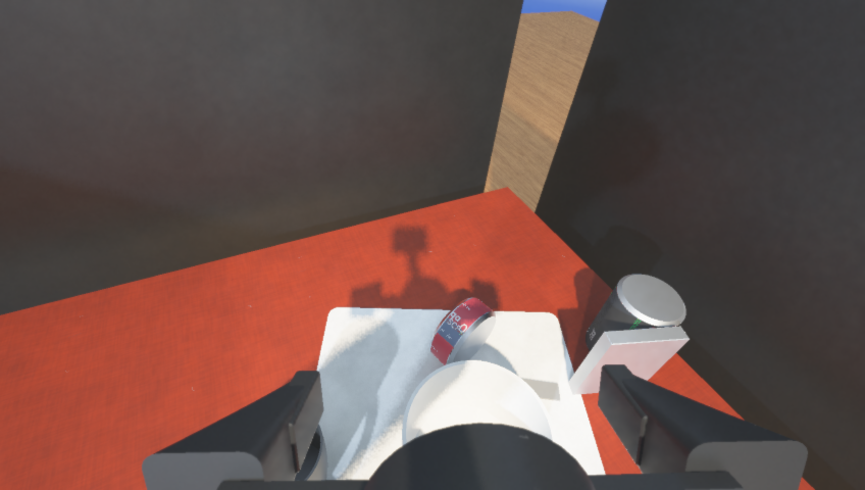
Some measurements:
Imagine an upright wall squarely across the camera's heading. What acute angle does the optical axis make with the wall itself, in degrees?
46 degrees.
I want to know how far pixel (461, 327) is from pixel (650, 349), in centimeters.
19.3 cm.
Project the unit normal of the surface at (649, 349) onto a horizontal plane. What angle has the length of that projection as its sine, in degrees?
90 degrees.
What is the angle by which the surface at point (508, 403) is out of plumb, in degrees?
4 degrees.
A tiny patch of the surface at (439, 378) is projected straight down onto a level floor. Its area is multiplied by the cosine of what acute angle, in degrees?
88 degrees.
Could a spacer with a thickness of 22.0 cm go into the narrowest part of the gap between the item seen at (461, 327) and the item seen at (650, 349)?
Nope.
